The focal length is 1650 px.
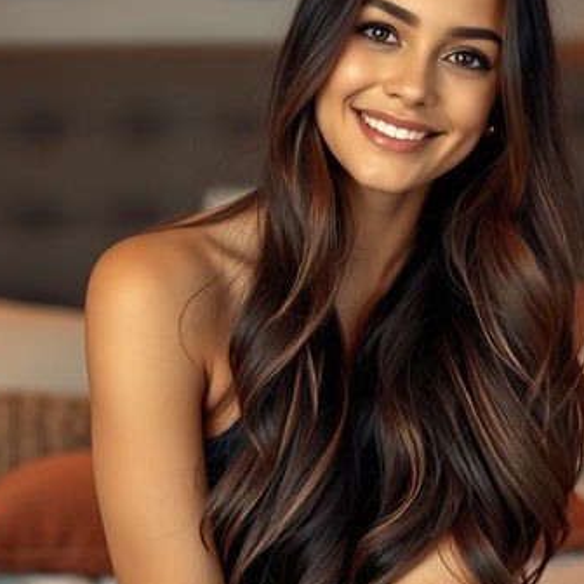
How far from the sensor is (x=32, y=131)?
3.93 meters

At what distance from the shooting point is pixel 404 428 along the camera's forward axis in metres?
1.75

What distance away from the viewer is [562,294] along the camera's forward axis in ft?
5.99

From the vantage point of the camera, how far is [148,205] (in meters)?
3.94

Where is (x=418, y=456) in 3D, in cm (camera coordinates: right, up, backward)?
(13, -17, -174)

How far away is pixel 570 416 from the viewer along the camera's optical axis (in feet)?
5.98

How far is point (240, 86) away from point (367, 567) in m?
2.34

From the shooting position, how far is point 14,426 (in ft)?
10.3

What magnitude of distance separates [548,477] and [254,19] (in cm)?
244

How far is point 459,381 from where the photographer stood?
5.86 ft

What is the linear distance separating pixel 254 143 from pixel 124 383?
229 centimetres

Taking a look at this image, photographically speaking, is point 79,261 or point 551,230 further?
point 79,261

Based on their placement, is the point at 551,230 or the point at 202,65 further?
the point at 202,65

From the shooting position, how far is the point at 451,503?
1.73 m

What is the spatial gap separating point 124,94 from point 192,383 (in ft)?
7.66

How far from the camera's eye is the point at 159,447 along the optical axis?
1640 mm

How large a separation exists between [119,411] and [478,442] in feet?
1.31

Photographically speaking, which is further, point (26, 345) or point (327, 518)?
point (26, 345)

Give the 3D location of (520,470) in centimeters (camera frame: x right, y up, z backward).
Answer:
(24, -19, -175)

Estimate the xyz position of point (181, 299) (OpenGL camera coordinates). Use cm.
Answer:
(-11, -1, -169)

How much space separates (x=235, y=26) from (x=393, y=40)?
2.35 meters
